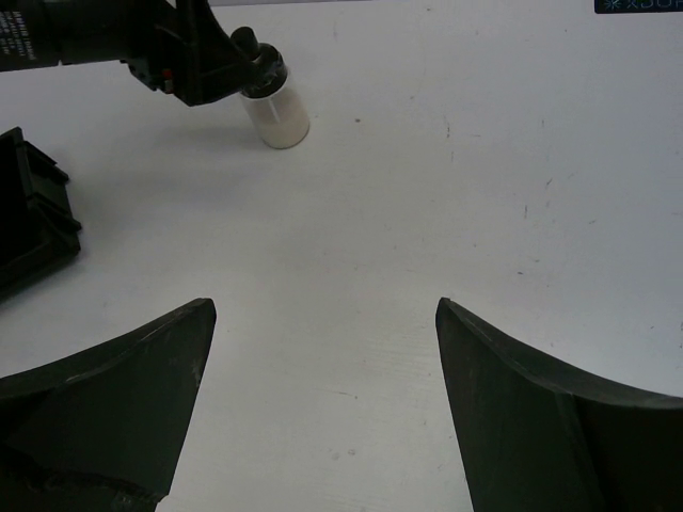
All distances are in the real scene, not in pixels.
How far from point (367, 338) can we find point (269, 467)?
0.15 meters

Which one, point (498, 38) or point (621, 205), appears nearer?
point (621, 205)

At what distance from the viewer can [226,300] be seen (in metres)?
0.46

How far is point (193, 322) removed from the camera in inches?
5.17

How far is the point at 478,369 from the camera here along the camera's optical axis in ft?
0.35

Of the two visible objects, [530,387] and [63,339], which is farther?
[63,339]

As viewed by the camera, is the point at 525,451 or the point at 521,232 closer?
the point at 525,451

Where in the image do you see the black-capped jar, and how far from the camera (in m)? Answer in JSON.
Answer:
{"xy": [275, 107], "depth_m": 0.462}

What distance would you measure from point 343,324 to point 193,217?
23.5 cm

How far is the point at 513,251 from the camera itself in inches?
16.70

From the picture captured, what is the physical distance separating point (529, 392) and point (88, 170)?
0.65m

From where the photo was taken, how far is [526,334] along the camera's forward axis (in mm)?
391

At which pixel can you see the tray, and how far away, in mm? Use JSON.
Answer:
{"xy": [33, 213], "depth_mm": 464}

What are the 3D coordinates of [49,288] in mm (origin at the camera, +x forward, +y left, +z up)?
(511, 361, -32)

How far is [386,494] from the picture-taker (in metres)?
0.36

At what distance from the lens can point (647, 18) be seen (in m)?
0.50

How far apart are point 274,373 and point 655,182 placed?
1.428ft

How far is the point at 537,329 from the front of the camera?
39.1cm

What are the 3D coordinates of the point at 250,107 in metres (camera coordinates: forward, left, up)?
(0.463, 0.102, 0.173)
